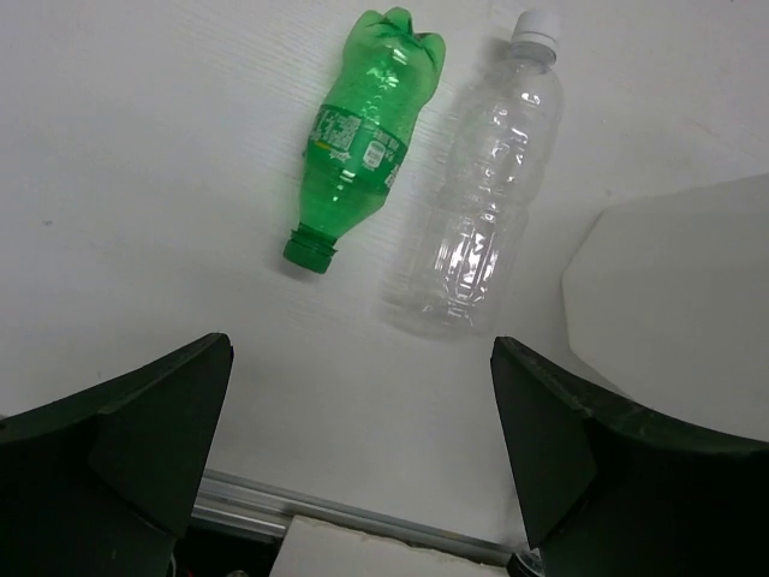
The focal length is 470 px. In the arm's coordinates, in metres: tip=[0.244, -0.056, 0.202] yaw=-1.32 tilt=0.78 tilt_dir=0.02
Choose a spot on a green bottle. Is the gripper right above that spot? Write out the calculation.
Green bottle: at (362, 132)
Where the gripper would land: (309, 281)
Error right in the picture ≈ 0.025 m
Error up in the picture ≈ 0.090 m
Picture right, in the arm's axes = (cos(yaw), sin(yaw)) = (cos(-1.32), sin(-1.32)) = (0.248, -0.969)
Picture up, in the arm's axes = (-sin(yaw), cos(yaw)) = (0.969, 0.248)
Move = error right × picture right + error up × picture up = 0.025 × (0.248, -0.969) + 0.090 × (0.969, 0.248) = (0.093, -0.002) m
New position = tip + move = (0.244, -0.056) + (0.093, -0.002) = (0.337, -0.058) m
Distance to move = √(0.093² + (-0.002)²) = 0.093 m
Lined up (within 0.02 m)? 0.093 ≥ 0.02, so no
